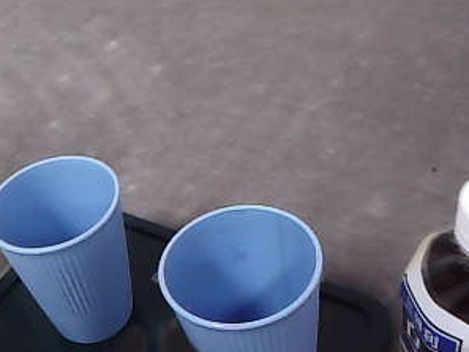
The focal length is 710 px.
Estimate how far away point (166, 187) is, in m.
0.580
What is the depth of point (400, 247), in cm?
48.4
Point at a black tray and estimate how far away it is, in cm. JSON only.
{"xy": [7, 341], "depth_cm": 49.1}
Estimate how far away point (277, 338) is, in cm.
34.0
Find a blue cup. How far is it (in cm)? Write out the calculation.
Pixel: (52, 215)
Edges: (46, 160), (68, 338)
Span in pixels = √((68 − 46)² + (338 − 160)²) = 179 px
Physical span ≈ 11.9 cm
Distance = focal length × physical span ÷ span in pixels = 710 × 11.9 ÷ 179 = 47.2 cm
